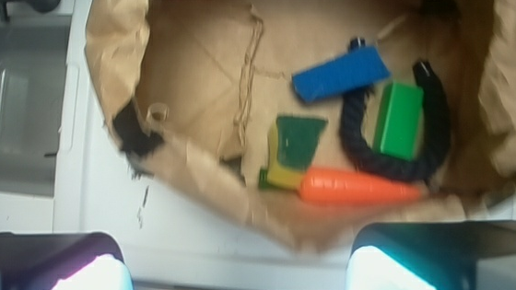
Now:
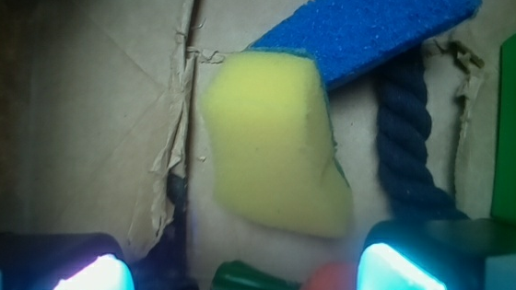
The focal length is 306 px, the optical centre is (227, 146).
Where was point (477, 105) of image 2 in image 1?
[370, 109]
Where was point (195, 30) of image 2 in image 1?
[254, 57]
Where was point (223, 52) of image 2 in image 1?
[266, 71]
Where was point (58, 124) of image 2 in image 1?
[171, 92]
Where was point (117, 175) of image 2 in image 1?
[207, 122]
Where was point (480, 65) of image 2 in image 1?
[373, 93]
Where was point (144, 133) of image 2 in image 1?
[223, 103]
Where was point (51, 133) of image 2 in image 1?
[165, 96]
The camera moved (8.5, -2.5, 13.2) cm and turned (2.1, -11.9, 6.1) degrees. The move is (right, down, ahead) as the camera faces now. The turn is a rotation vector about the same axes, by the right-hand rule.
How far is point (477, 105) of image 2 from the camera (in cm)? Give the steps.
Same point in image 1: (370, 109)
Lens distortion: too large to triangulate
Estimated depth: about 9.9 cm
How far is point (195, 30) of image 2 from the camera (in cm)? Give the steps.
Same point in image 1: (254, 57)
Lens distortion: small
Corrected for the turn = (254, 57) rotated by (-2.1, 11.9, -6.1) degrees = (310, 60)
Parallax in x = 310 - 195 = 115 px
Pixels from centre = 310 - 227 = 83 px
Depth = (focal length * move right - pixels from centre * move ahead) / parallax = (306 * 8.5 - 83 * 13.2) / 115 = (2601 - 1095.6) / 115 = 1505.4 / 115 = 13.1 cm
